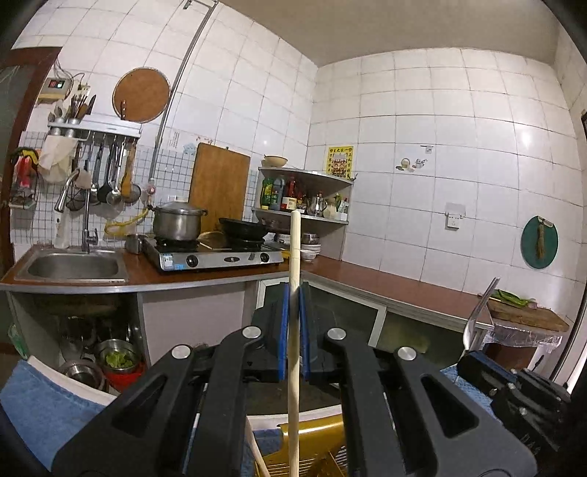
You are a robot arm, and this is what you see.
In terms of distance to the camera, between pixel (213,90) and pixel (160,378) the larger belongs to pixel (213,90).
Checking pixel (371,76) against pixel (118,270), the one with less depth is pixel (118,270).
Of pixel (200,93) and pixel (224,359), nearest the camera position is pixel (224,359).
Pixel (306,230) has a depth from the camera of 201.0 centimetres.
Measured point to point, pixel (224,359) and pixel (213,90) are 164.9 centimetres apart.
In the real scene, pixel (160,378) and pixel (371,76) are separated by 226.7 centimetres, point to point.
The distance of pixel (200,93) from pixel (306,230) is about 140.7 centimetres.
